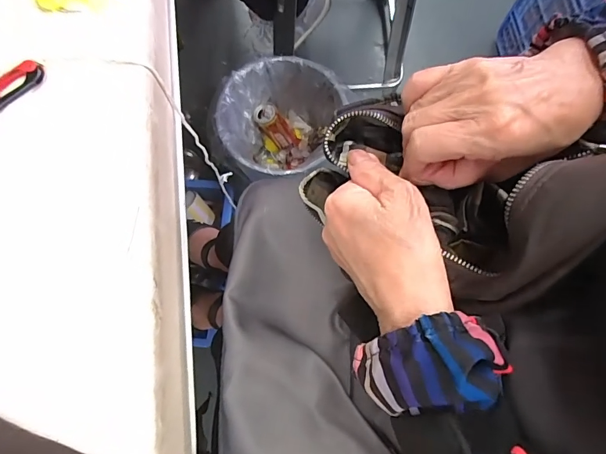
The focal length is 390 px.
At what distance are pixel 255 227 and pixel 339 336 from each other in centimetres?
14.1

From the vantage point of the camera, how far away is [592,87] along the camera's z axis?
216mm

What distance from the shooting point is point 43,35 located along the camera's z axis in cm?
28.4

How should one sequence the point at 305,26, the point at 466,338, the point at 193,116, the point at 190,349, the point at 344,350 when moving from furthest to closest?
1. the point at 193,116
2. the point at 305,26
3. the point at 344,350
4. the point at 190,349
5. the point at 466,338

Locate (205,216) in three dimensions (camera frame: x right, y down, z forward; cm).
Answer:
(-20.5, -2.1, 82.0)

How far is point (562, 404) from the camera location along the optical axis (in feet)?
0.908

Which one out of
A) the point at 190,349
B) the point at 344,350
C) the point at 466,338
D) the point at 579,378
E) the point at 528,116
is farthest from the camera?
the point at 344,350

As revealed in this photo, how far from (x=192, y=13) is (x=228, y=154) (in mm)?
567

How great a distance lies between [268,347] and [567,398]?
238 mm

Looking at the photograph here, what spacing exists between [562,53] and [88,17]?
1.056 feet

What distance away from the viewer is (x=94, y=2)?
295 mm

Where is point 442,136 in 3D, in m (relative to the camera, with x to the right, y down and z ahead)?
(0.075, -0.048, 0.212)

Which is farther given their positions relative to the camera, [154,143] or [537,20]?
[537,20]

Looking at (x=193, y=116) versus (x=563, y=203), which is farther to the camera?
(x=193, y=116)

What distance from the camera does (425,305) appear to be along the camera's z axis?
0.194 m

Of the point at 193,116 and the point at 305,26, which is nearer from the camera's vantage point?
the point at 305,26

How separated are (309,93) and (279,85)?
73 mm

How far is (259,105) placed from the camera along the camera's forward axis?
32.81 inches

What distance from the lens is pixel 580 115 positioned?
0.217 metres

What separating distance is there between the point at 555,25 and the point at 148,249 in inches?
11.49

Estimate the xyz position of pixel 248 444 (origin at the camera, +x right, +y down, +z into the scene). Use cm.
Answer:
(-4.9, 19.5, 35.1)

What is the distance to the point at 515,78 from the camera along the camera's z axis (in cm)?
21.2

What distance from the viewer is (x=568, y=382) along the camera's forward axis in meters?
0.276
